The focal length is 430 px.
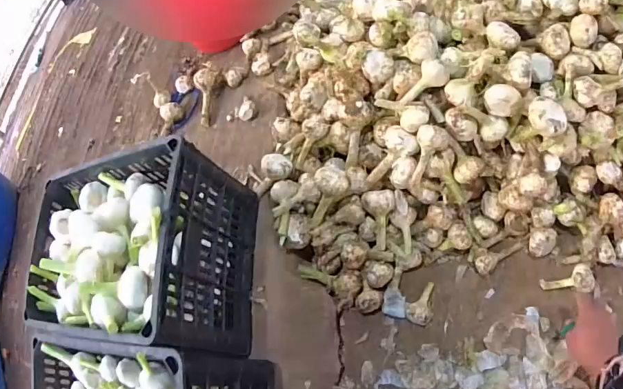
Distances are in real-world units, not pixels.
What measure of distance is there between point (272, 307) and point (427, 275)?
26.7 centimetres

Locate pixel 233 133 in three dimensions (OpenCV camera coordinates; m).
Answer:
(-0.159, -0.117, 0.827)

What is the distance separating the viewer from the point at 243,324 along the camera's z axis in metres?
0.646

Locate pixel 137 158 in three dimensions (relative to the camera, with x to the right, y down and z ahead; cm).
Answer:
(-27.4, -5.3, 61.6)

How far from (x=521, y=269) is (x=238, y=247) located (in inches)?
18.57

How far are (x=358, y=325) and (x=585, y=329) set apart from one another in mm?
391

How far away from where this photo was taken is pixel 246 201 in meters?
0.727

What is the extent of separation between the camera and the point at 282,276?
2.223 feet

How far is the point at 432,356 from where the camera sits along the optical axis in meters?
0.632

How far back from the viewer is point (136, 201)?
613 millimetres

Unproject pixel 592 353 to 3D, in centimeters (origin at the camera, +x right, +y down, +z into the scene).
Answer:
(32.0, 19.4, 39.5)

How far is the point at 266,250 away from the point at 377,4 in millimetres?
436

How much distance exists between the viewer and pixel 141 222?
59.9cm

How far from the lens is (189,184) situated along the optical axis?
1.926 feet

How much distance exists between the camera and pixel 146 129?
0.933 metres

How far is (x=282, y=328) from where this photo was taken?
2.120 feet
